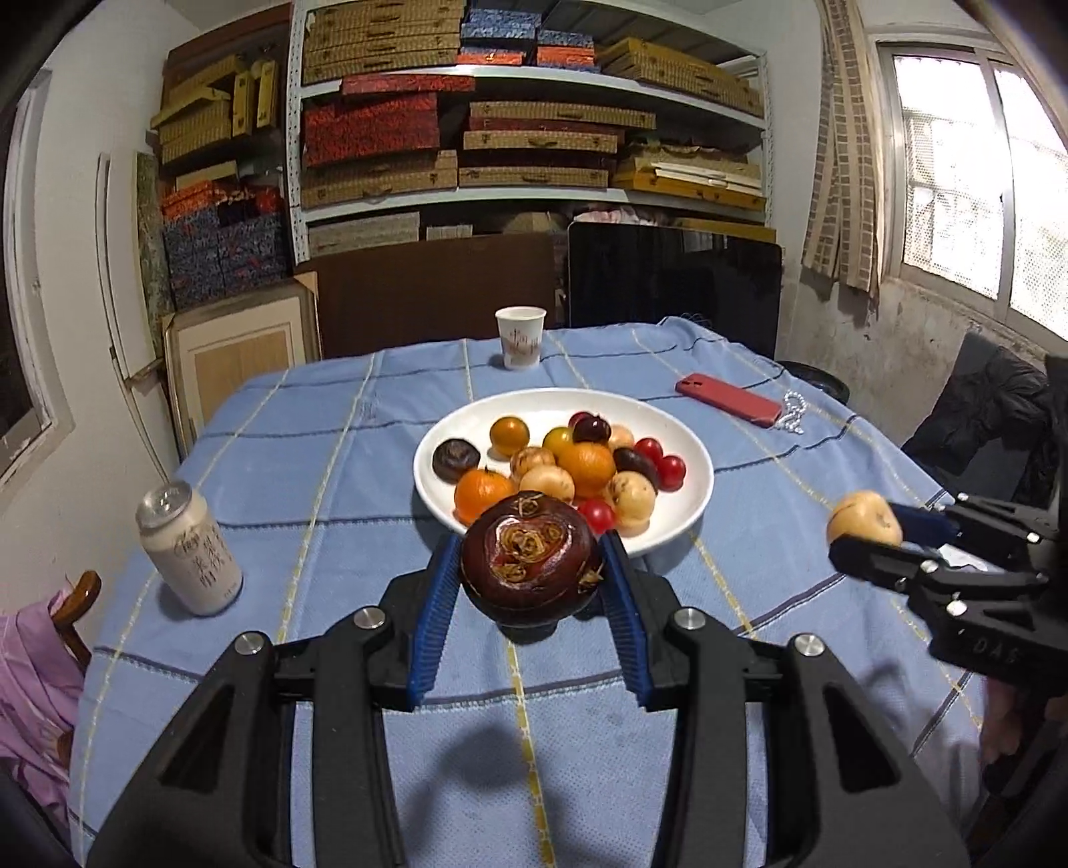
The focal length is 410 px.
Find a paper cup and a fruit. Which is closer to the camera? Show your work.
Paper cup: pixel (520, 324), depth: about 55.6 cm
Fruit: pixel (480, 489), depth: about 29.3 cm
Depths: 29.3 < 55.6
Answer: fruit
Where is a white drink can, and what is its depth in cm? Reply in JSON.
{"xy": [183, 541], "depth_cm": 19.5}
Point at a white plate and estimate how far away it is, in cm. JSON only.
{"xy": [543, 408], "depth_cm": 45.2}
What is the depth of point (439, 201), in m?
1.179
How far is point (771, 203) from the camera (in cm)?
142.9
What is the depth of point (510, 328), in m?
0.564
